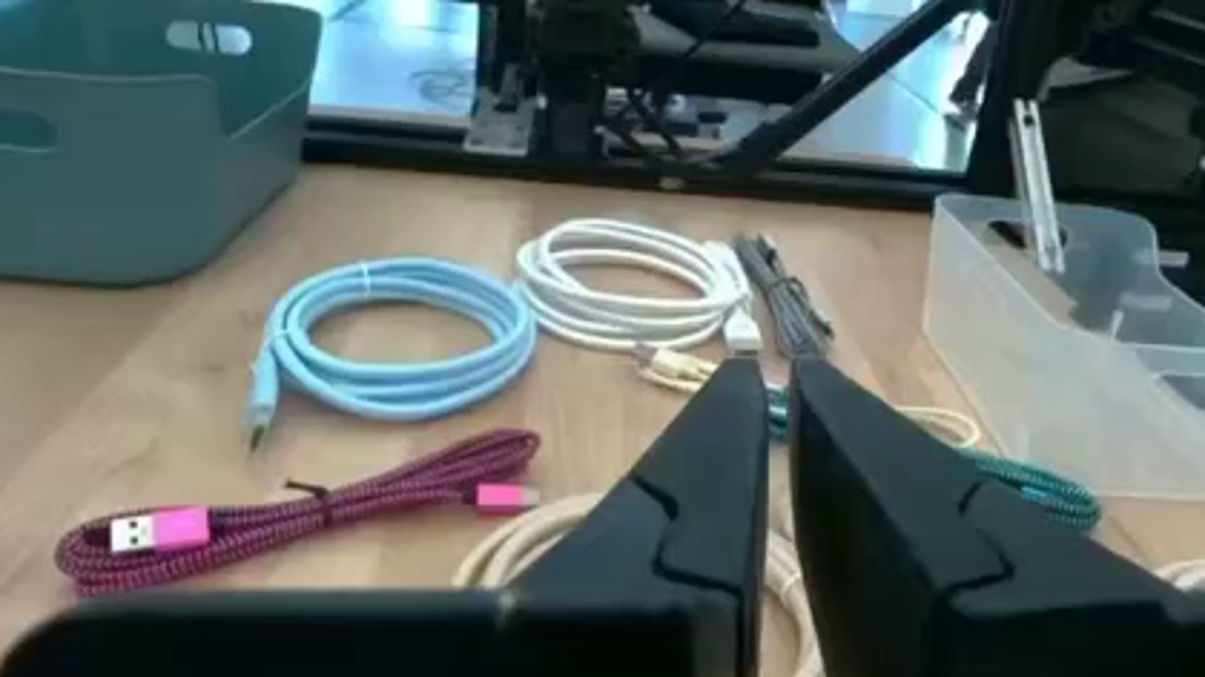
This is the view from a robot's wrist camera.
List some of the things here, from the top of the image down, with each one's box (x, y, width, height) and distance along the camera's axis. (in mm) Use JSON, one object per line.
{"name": "white cable", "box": [516, 218, 233, 135], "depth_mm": 508}
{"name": "gray cable", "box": [734, 235, 101, 124], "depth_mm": 517}
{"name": "light blue cable", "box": [247, 258, 290, 187], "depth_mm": 408}
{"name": "pink braided usb cable", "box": [55, 430, 484, 167], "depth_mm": 362}

